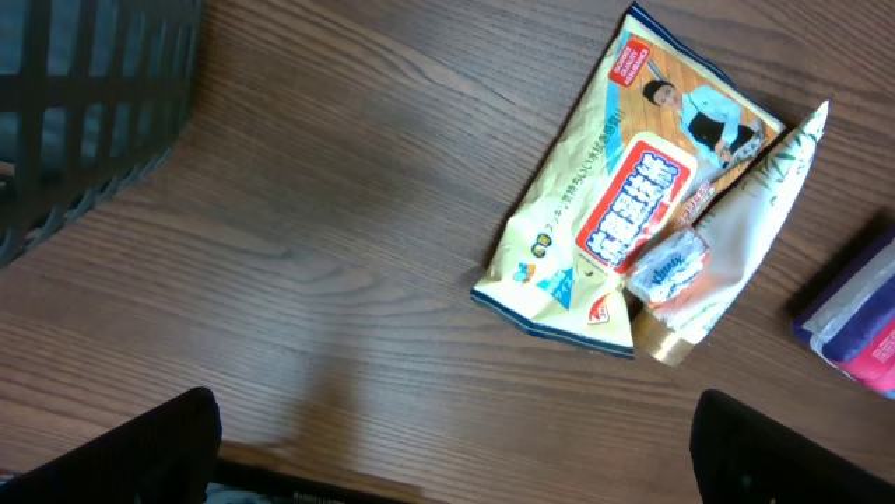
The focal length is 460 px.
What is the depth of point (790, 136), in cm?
33.0
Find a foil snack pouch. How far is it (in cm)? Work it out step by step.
Position in the image: (666, 133)
Opposite edges: (538, 335), (708, 64)
Span in the image = sqrt((708 - 538)^2 + (335 - 64)^2) = 320 px
True span ≈ 23.3 cm
Depth = focal length * true span / span in the image = 460 * 23.3 / 320 = 33.5 cm
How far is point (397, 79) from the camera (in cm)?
30.6
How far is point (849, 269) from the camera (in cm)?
38.3
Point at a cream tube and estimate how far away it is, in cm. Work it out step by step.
Position in the image: (737, 228)
Opposite edges: (635, 345), (828, 105)
Span in the image = sqrt((828 - 635)^2 + (345 - 105)^2) = 308 px
True span ≈ 22.2 cm
Depth = focal length * true span / span in the image = 460 * 22.2 / 308 = 33.2 cm
